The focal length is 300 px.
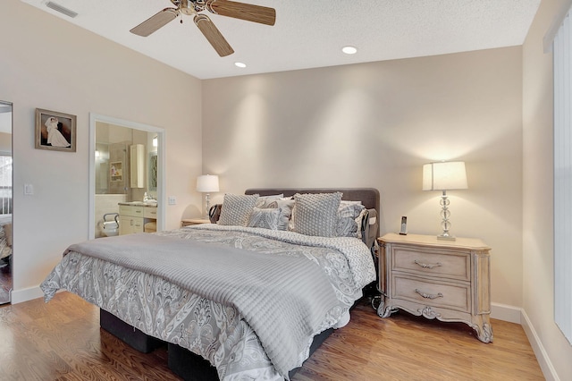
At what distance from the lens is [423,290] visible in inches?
99.6

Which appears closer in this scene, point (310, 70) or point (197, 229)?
point (197, 229)

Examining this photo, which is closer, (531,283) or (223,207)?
(531,283)

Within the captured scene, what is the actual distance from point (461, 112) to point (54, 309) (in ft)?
14.1

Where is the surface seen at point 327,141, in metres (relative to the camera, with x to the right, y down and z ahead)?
(0.51, -0.59, 3.62)

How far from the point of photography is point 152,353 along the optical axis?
6.66 feet

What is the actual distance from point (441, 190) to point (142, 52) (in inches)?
151

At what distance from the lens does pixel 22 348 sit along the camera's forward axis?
2.07m

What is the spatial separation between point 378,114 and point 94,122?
3220 millimetres

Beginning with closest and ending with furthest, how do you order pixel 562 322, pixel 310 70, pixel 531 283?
1. pixel 562 322
2. pixel 531 283
3. pixel 310 70

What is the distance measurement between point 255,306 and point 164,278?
63 cm

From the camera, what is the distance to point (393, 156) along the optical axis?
10.6 feet

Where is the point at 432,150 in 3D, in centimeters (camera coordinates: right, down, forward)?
(152, -41, 308)

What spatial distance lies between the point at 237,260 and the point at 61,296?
2475mm

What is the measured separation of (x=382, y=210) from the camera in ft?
10.8

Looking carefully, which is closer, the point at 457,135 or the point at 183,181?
the point at 457,135

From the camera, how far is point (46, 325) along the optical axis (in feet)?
7.88

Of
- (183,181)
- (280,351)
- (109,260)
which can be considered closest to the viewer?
(280,351)

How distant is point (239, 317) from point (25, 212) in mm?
2841

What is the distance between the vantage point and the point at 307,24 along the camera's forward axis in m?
2.76

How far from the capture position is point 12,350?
2.05m

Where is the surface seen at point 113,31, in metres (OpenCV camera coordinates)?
(-1.83, -1.69, 3.16)

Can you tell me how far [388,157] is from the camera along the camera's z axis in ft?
10.7
